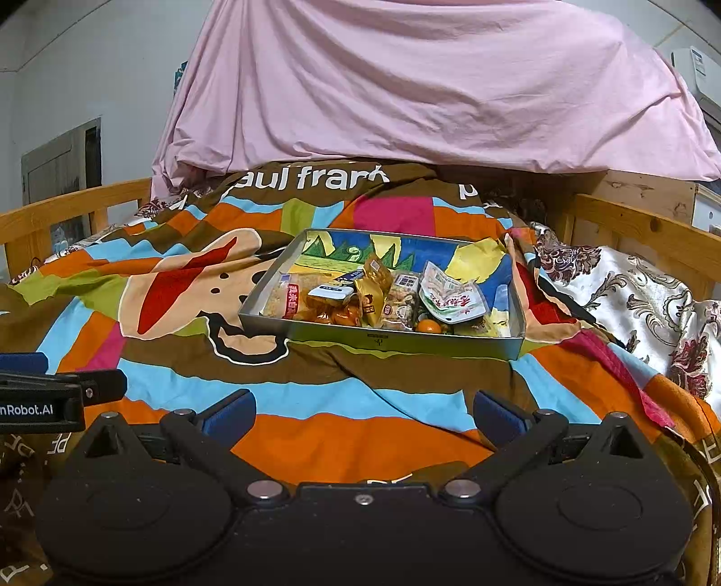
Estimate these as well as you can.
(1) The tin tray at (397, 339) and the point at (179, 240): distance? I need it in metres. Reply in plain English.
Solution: The straight-line distance between the tin tray at (397, 339) and the point at (179, 240) is 0.422 m.
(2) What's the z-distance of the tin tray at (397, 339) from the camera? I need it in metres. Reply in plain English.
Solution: The tin tray at (397, 339) is at a depth of 0.364 m.
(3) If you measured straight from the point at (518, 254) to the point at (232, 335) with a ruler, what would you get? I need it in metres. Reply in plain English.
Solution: The distance from the point at (518, 254) to the point at (232, 335) is 0.472 m.
